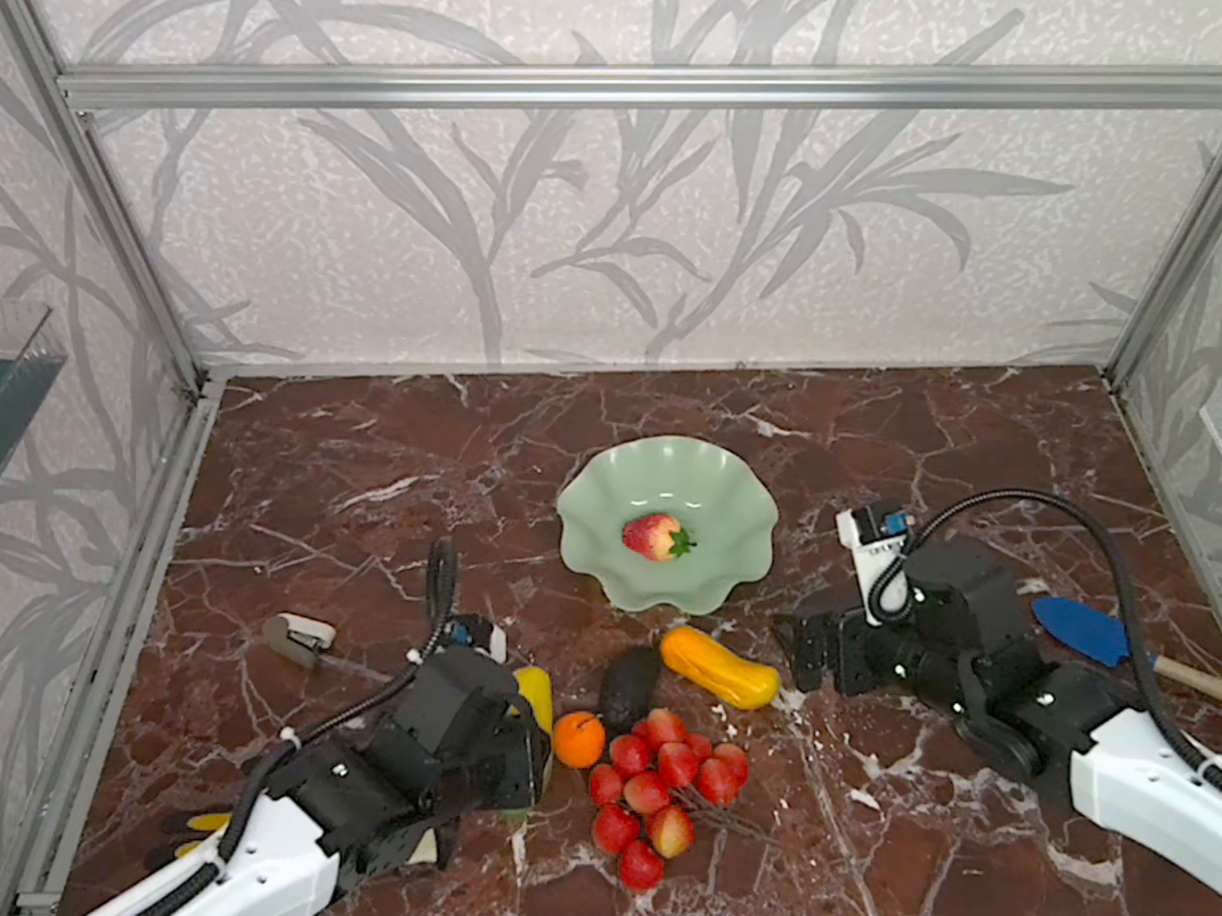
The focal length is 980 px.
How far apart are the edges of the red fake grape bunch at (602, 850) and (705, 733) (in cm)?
13.3
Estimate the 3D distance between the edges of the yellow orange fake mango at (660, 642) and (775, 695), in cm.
11.9
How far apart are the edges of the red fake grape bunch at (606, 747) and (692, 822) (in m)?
0.097
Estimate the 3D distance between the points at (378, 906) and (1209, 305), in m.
1.081
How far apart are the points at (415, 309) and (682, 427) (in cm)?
36.1
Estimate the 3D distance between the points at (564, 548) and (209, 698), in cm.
37.6
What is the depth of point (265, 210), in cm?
109.2
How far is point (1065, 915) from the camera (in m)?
0.835
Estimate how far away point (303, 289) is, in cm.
118.0
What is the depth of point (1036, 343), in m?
1.264
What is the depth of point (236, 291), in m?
1.183
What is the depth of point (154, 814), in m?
0.886
